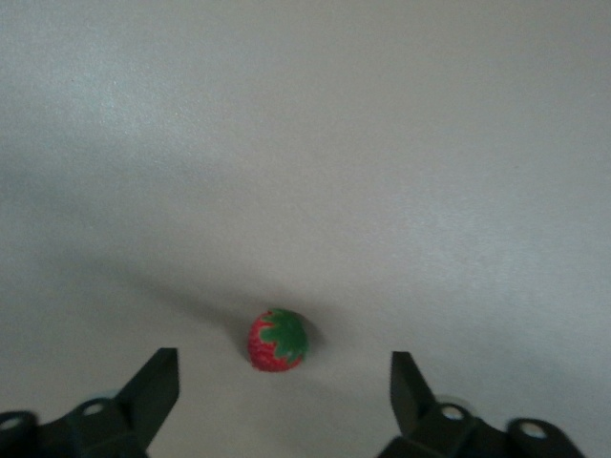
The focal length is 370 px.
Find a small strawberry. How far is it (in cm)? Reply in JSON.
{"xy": [278, 340], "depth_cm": 17.7}
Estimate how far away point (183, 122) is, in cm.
19.6
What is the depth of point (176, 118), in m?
0.196
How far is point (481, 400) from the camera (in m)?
0.209
